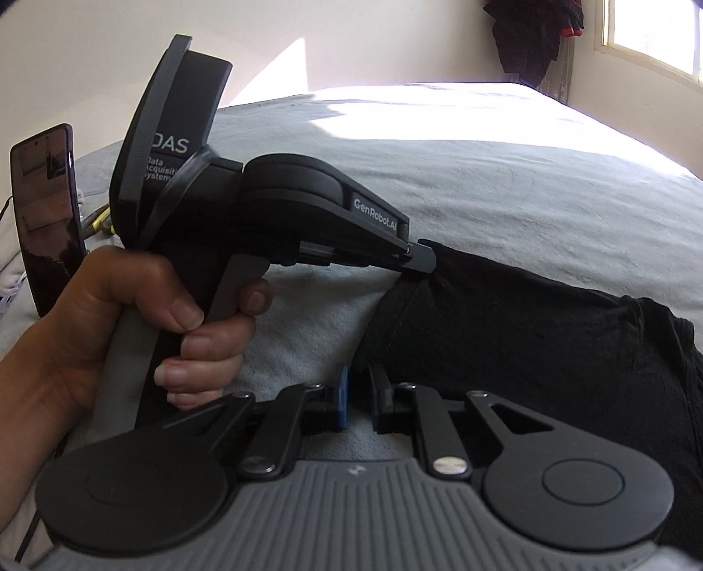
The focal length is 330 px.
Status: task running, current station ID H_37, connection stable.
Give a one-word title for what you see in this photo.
Laundry

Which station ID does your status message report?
Station ID H_37

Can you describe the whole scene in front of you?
A black garment lies on a grey fabric-covered surface that looks like a bed, with my gripper's jaws in the foreground. On the left, a hand holds another black gripper device that is touching the garment's edge, and a phone is visible beside it. Sunlight falls across the far side of the surface, and dark clothing hangs near a window in the background.

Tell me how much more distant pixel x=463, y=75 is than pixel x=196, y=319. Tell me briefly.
The depth gap between pixel x=196, y=319 and the farther pixel x=463, y=75 is 59.4 inches.

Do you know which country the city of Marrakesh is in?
Marrakesh is in Morocco.

